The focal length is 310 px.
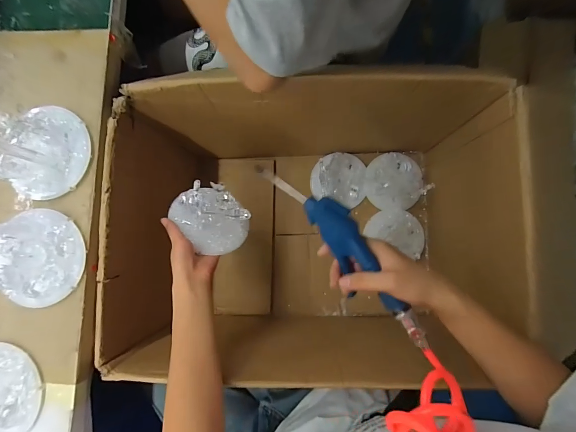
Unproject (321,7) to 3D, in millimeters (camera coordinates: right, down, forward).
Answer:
(33, -205, 304)

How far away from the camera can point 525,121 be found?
0.39 meters

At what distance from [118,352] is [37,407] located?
11.4cm

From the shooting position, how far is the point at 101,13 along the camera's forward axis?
1.464 ft

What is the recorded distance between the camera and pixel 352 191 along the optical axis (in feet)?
2.31

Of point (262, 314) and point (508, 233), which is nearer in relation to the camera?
point (508, 233)

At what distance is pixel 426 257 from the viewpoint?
694 millimetres

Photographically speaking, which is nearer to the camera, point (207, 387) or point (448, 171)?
point (207, 387)

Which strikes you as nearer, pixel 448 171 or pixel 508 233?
pixel 508 233

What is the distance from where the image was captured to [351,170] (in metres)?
0.71

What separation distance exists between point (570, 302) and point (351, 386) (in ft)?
3.18

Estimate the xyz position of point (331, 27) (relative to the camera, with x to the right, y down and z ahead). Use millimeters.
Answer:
(48, -210, 343)

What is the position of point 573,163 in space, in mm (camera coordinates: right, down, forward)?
(935, -171, 1007)

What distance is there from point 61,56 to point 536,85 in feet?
4.82

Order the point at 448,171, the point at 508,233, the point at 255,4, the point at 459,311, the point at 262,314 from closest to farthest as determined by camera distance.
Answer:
the point at 255,4, the point at 459,311, the point at 508,233, the point at 448,171, the point at 262,314

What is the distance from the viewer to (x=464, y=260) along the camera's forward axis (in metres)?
0.53

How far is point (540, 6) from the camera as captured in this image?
40.94 inches

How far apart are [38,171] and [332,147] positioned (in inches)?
21.05

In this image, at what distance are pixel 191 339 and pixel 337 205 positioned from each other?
24.2 cm

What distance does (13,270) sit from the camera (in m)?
0.42

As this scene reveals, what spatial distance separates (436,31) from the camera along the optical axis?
4.309ft

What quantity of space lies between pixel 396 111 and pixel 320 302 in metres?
0.44

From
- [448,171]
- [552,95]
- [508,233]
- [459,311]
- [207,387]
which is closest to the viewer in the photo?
[459,311]
